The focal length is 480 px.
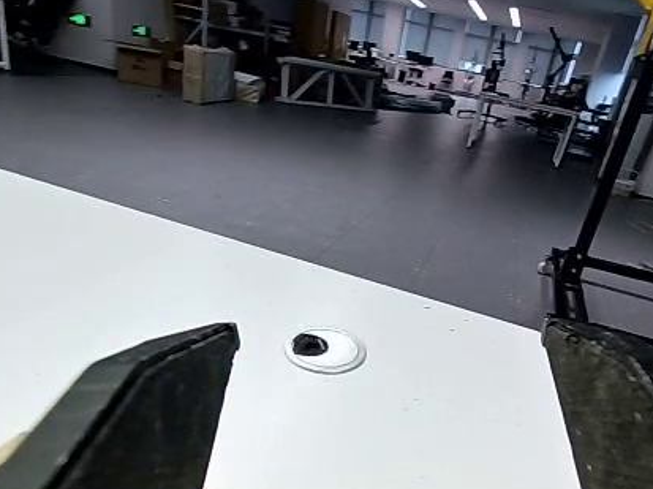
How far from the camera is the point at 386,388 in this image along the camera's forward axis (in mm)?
318

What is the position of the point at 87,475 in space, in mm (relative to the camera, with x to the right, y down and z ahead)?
(-28, 27, 55)

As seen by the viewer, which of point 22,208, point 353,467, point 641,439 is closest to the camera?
point 641,439

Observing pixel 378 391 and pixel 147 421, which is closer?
pixel 147 421

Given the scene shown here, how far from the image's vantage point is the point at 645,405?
6.0 centimetres

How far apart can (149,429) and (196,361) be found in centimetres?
1.7

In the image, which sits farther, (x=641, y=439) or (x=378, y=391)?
(x=378, y=391)

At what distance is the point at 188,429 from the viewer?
0.080 meters

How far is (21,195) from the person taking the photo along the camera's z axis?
1.820ft

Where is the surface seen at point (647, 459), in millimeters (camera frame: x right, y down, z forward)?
(43, 28, 58)

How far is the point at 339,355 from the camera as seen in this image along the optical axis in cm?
34.8

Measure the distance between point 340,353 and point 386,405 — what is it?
62mm

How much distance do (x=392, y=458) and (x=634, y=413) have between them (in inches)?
8.72

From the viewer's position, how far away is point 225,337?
9.6 cm

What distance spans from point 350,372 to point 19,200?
0.416m

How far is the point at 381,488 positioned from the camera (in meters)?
0.240

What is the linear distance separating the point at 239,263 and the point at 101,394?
0.414 m

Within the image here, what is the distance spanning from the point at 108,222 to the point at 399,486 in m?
0.410

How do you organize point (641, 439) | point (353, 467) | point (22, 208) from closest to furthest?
point (641, 439)
point (353, 467)
point (22, 208)

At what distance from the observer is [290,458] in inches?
9.98

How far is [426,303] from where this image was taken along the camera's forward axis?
44.0cm

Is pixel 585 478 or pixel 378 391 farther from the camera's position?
pixel 378 391

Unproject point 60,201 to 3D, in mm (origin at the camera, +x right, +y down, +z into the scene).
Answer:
(-282, -43, 552)
